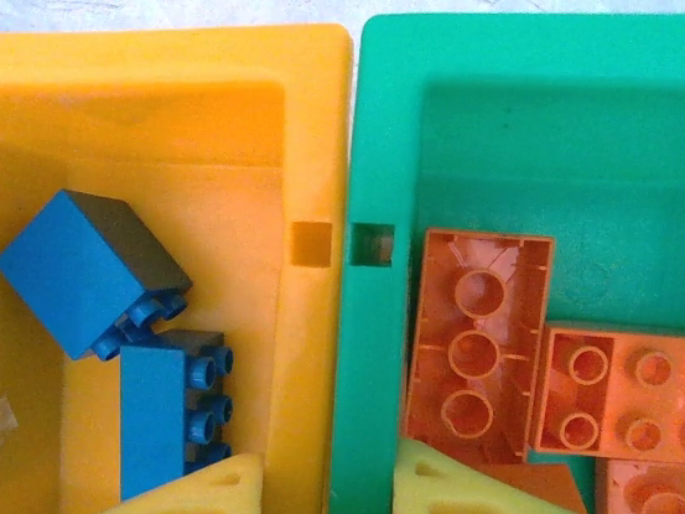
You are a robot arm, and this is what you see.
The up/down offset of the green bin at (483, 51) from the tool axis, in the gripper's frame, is 0.073m up.
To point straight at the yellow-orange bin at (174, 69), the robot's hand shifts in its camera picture up.
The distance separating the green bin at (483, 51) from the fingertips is 0.077m.
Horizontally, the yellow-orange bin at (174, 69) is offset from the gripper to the left.
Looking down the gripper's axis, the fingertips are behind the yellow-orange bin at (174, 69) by 0.021m.
